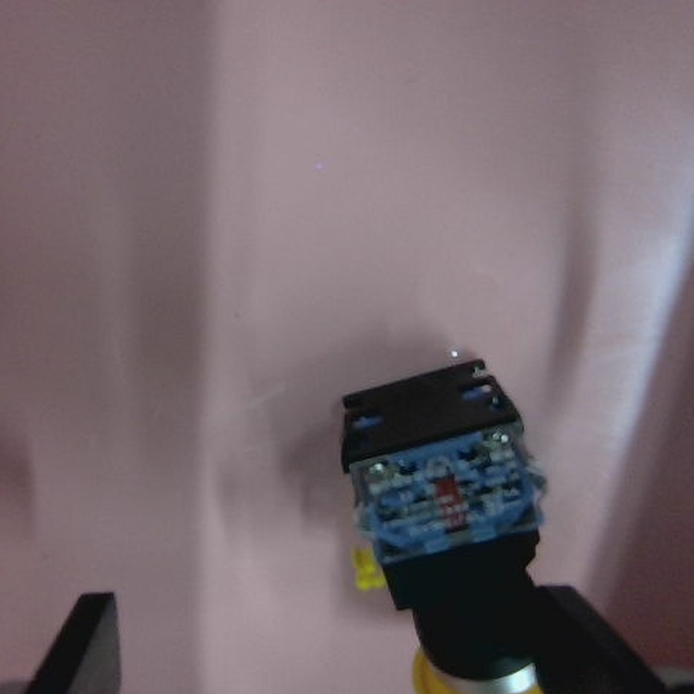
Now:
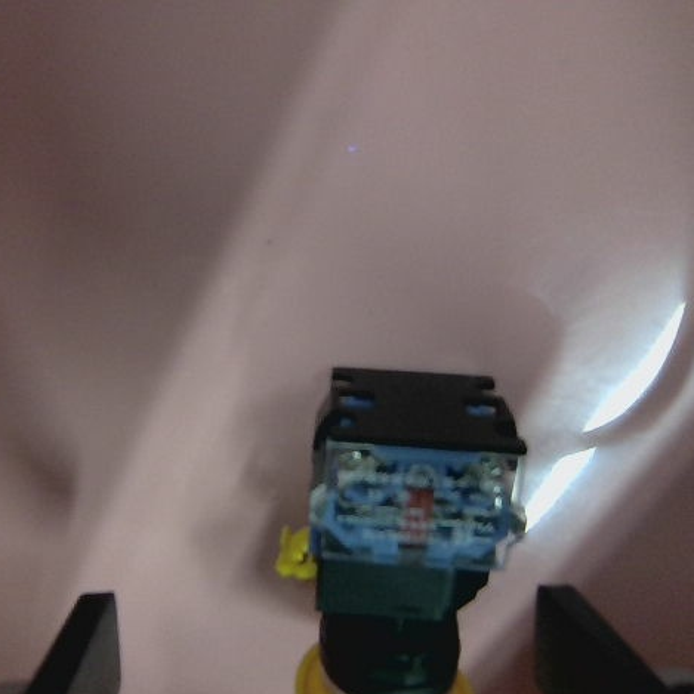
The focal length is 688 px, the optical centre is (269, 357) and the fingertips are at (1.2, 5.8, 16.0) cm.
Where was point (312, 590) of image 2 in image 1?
[388, 594]
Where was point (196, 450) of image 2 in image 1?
[255, 507]
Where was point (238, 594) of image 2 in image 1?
[342, 620]
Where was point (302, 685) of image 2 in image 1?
[421, 684]
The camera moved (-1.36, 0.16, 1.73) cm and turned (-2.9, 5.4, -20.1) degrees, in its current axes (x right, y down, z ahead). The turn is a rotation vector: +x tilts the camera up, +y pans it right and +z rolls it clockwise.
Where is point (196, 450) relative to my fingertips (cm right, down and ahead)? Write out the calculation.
Same point in image 1: (255, 507)
Lens distortion: small
Corrected for the turn = (255, 507) rotated by (2.9, -5.4, 20.1) degrees = (147, 448)
Parallax in x = 147 - 196 = -49 px
Pixels from centre = 147 - 269 = -122 px
Depth = (focal length * move right - pixels from centre * move ahead) / parallax = (688 * (-1.36) - (-122) * 1.73) / (-49) = (-935.68 - (-211.06)) / (-49) = -724.62 / (-49) = 14.8 cm
Right of the camera = (x - centre x) * depth / focal length = (196 - 269) * 14.8 / 688 = -1.6 cm
Down from the camera = (y - centre y) * depth / focal length = (450 - 357) * 14.8 / 688 = 2.0 cm
Offset = (right, down, depth) - fingertips = (-1.6, 2.0, 14.8) - (1.2, 5.8, 16.0) = (-2.8, -3.8, -1.2) cm
Would the fingertips close on that exact spot? no
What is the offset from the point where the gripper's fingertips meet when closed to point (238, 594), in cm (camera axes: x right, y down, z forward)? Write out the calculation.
Same point in image 1: (342, 620)
Lens distortion: small
Corrected for the turn = (342, 620) rotated by (2.9, -5.4, 20.1) degrees = (190, 579)
Parallax in x = 190 - 238 = -48 px
Pixels from centre = 190 - 269 = -79 px
Depth = (focal length * move right - pixels from centre * move ahead) / parallax = (688 * (-1.36) - (-79) * 1.73) / (-48) = (-935.68 - (-136.67)) / (-48) = -799.01 / (-48) = 16.6 cm
Right of the camera = (x - centre x) * depth / focal length = (238 - 269) * 16.6 / 688 = -0.7 cm
Down from the camera = (y - centre y) * depth / focal length = (594 - 357) * 16.6 / 688 = 5.7 cm
Offset = (right, down, depth) - fingertips = (-0.7, 5.7, 16.6) - (1.2, 5.8, 16.0) = (-1.9, -0.1, 0.6) cm
Would the fingertips close on that exact spot? maybe
